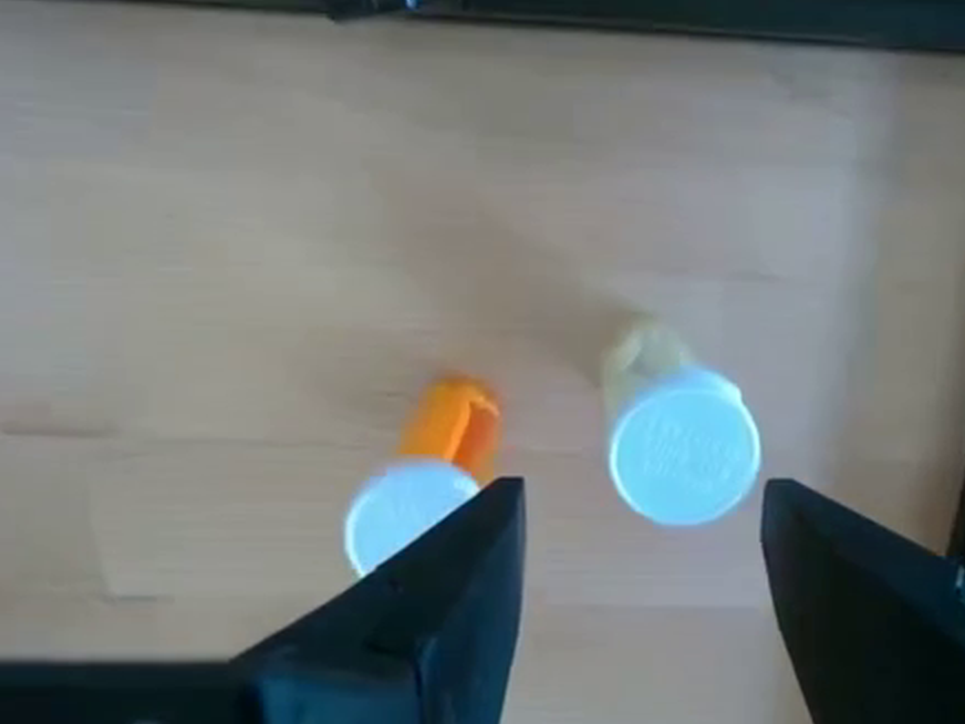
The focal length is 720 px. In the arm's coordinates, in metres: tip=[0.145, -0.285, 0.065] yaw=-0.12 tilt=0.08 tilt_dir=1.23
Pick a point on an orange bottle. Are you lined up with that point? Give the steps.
Orange bottle: pixel (430, 468)
Where the gripper would land: (637, 474)
Offset right in the picture ≈ -0.037 m
Offset up in the picture ≈ -0.001 m
Picture right, in the arm's axes = (cos(yaw), sin(yaw)) = (cos(-0.12), sin(-0.12)) = (0.993, -0.120)
Picture up, in the arm's axes = (-sin(yaw), cos(yaw)) = (0.120, 0.993)
Move = offset right × picture right + offset up × picture up = -0.037 × (0.993, -0.120) + (-0.001) × (0.120, 0.993) = (-0.037, 0.003) m
New position = tip + move = (0.145, -0.285) + (-0.037, 0.003) = (0.108, -0.282) m
Length of the move = √((-0.037)² + 0.003²) = 0.037 m
Lined up (within 0.02 m)? 0.037 ≥ 0.02, so no
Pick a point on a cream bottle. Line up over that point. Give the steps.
Cream bottle: pixel (676, 439)
Where the gripper would land: (637, 474)
Offset right in the picture ≈ 0.006 m
Offset up in the picture ≈ 0.007 m
Picture right, in the arm's axes = (cos(yaw), sin(yaw)) = (cos(-0.12), sin(-0.12)) = (0.993, -0.120)
Picture up, in the arm's axes = (-sin(yaw), cos(yaw)) = (0.120, 0.993)
Move = offset right × picture right + offset up × picture up = 0.006 × (0.993, -0.120) + 0.007 × (0.120, 0.993) = (0.007, 0.006) m
New position = tip + move = (0.145, -0.285) + (0.007, 0.006) = (0.152, -0.279) m
Length of the move = √(0.007² + 0.006²) = 0.009 m
Lined up already (within 0.02 m)? 0.009 < 0.02, so yes
